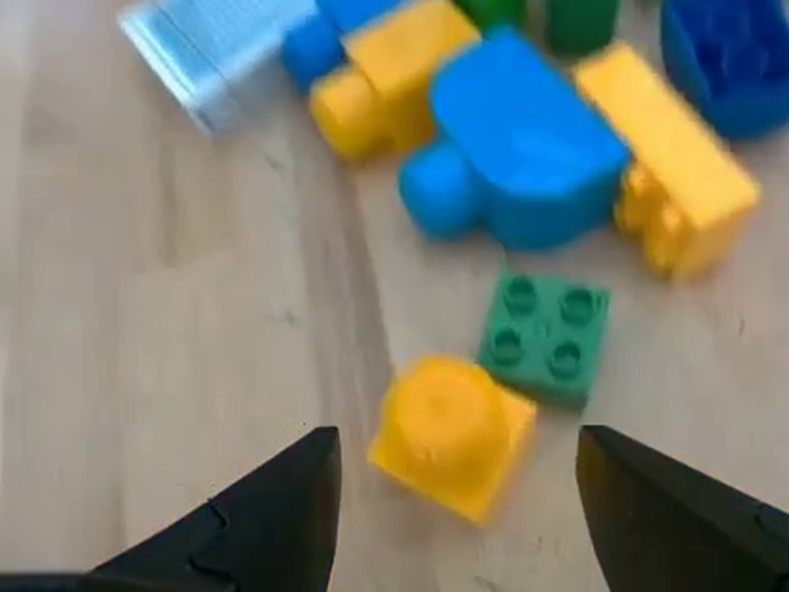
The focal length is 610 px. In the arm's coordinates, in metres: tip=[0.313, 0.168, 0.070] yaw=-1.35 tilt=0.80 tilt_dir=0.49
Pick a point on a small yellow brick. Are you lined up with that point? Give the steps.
Small yellow brick: at (450, 437)
Going straight down, the gripper lands at: (477, 473)
Offset right in the picture ≈ -0.004 m
Offset up in the picture ≈ 0.006 m
Picture right, in the arm's axes = (cos(yaw), sin(yaw)) = (cos(-1.35), sin(-1.35)) = (0.219, -0.976)
Picture up, in the arm's axes = (-sin(yaw), cos(yaw)) = (0.976, 0.219)
Move = offset right * picture right + offset up * picture up = -0.004 * (0.219, -0.976) + 0.006 * (0.976, 0.219) = (0.005, 0.005) m
New position = tip + move = (0.313, 0.168) + (0.005, 0.005) = (0.318, 0.173) m
Length of the move = sqrt(0.005^2 + 0.005^2) = 0.007 m
Lined up (within 0.02 m)? 0.007 < 0.02, so yes
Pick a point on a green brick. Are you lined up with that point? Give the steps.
Green brick: at (547, 333)
Going straight down, the gripper lands at: (477, 473)
Offset right in the picture ≈ 0.017 m
Offset up in the picture ≈ 0.042 m
Picture right, in the arm's axes = (cos(yaw), sin(yaw)) = (cos(-1.35), sin(-1.35)) = (0.219, -0.976)
Picture up, in the arm's axes = (-sin(yaw), cos(yaw)) = (0.976, 0.219)
Move = offset right * picture right + offset up * picture up = 0.017 * (0.219, -0.976) + 0.042 * (0.976, 0.219) = (0.045, -0.007) m
New position = tip + move = (0.313, 0.168) + (0.045, -0.007) = (0.358, 0.161) m
Length of the move = sqrt(0.045^2 + (-0.007)^2) = 0.046 m
Lined up (within 0.02 m)? 0.046 >= 0.02, so no
